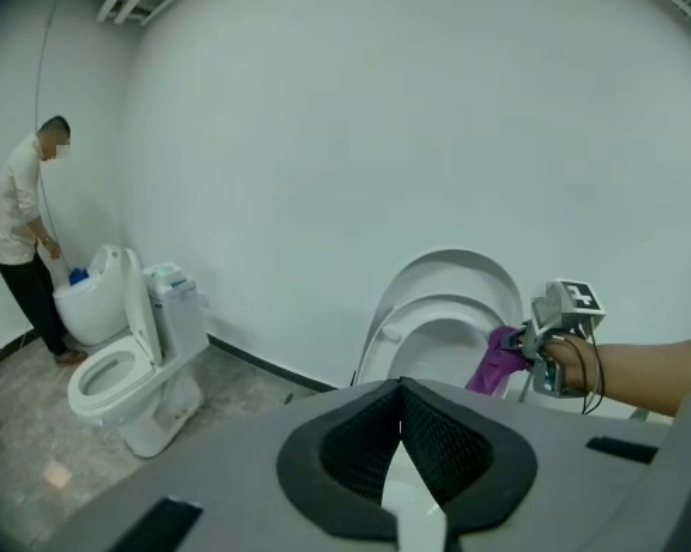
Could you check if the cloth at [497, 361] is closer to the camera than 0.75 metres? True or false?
true
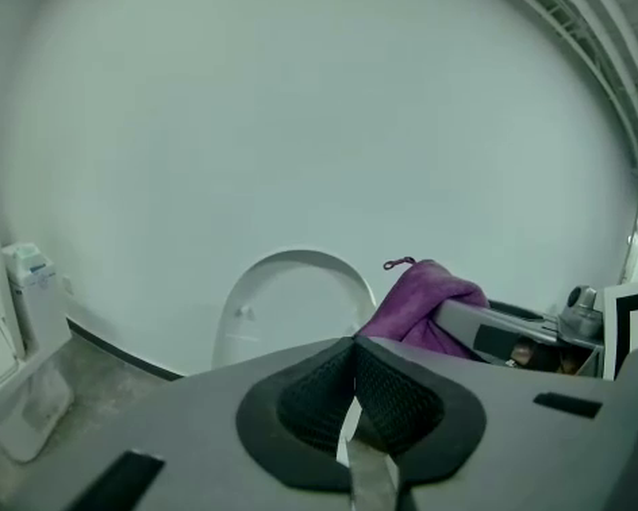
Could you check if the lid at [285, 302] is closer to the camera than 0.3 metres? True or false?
false
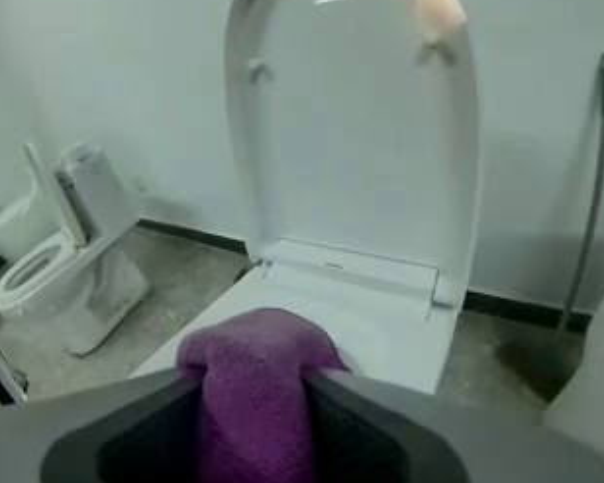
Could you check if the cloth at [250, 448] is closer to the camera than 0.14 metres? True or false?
true
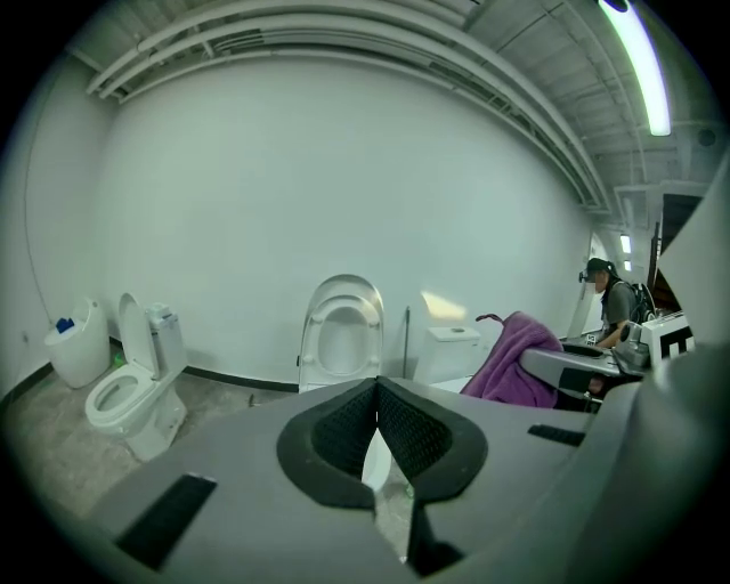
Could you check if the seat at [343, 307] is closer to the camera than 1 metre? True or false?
true
